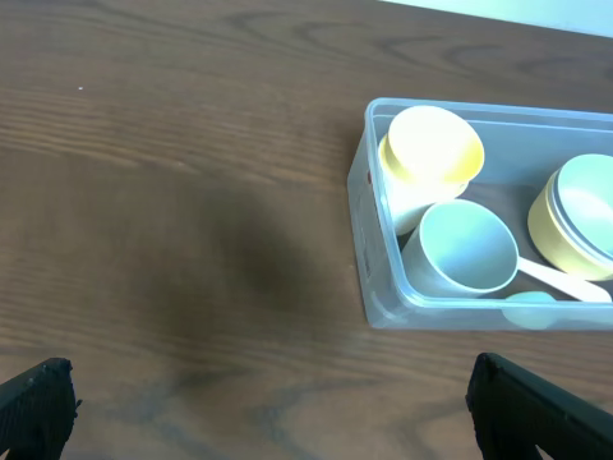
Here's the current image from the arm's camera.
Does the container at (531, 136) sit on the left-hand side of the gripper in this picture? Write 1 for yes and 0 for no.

0

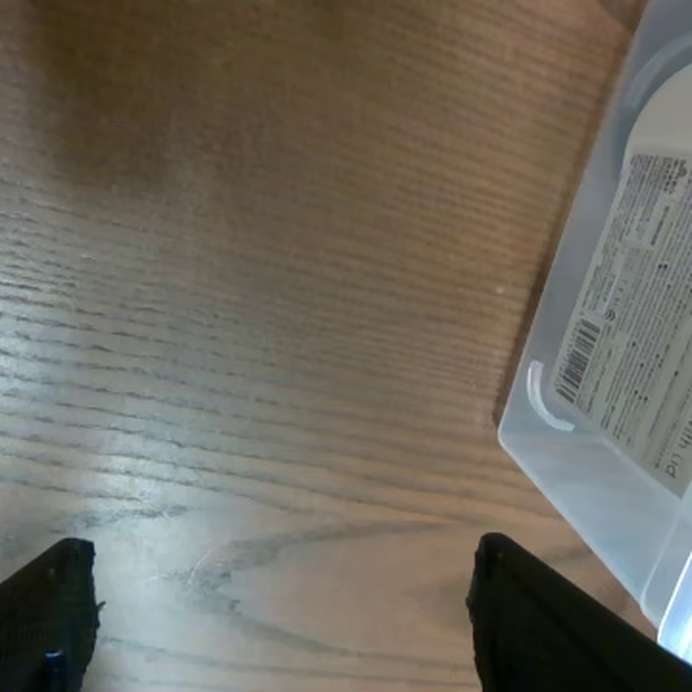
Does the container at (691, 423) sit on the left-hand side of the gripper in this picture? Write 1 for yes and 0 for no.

0

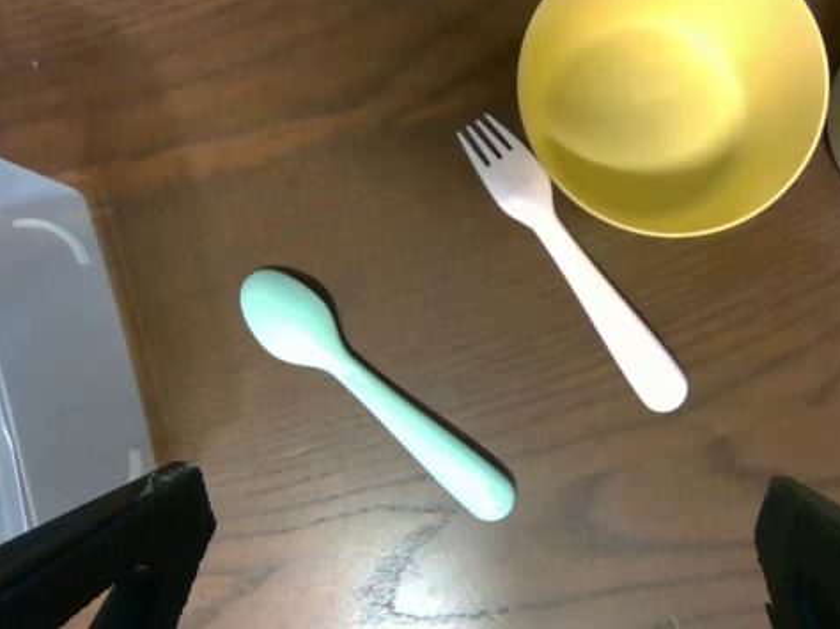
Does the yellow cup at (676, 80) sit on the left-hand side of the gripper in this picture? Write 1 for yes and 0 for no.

0

